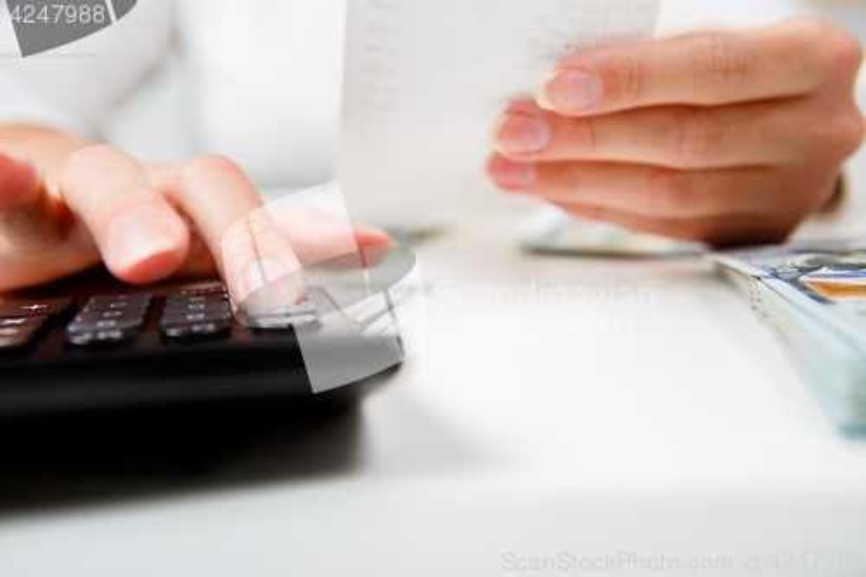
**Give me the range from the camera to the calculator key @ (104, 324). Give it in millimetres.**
About 144 mm.

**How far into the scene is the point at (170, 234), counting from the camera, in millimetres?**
About 155 mm.

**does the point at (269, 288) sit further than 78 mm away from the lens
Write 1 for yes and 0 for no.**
1

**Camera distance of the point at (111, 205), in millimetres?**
About 165 mm.

